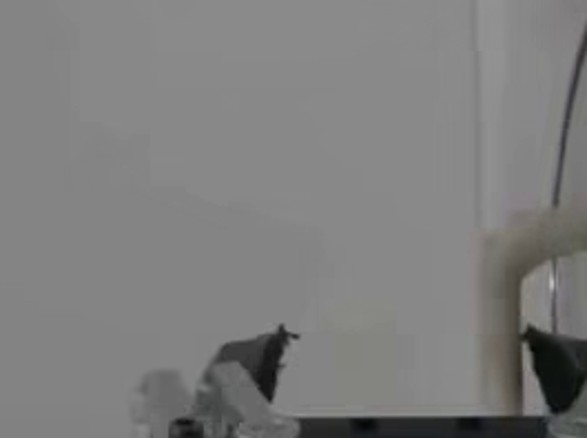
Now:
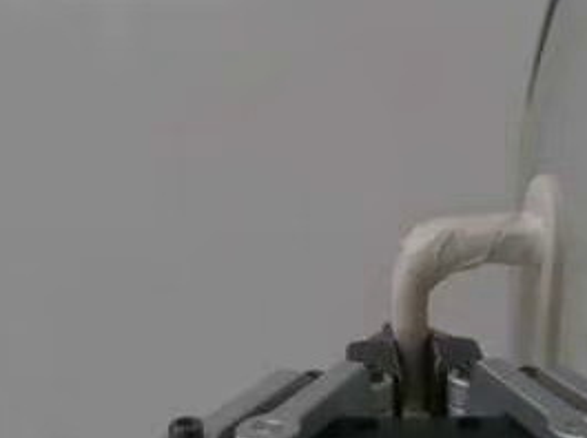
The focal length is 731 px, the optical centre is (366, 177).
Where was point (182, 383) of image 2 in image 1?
out of view
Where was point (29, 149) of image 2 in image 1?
out of view
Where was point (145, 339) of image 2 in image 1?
out of view
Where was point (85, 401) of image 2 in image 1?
out of view
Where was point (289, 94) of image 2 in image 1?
out of view
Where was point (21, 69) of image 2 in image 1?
out of view
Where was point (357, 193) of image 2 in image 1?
out of view
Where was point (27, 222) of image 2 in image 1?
out of view
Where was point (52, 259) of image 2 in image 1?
out of view
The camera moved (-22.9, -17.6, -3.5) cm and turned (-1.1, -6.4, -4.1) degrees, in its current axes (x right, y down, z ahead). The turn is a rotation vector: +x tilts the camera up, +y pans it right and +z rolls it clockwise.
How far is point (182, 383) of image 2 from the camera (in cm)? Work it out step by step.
Match in image 1: out of view, so can't triangulate
Depth by eye ≈ 58.1 cm
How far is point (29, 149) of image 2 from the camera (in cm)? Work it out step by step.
Match in image 1: out of view, so can't triangulate
Depth by eye ≈ 56.3 cm
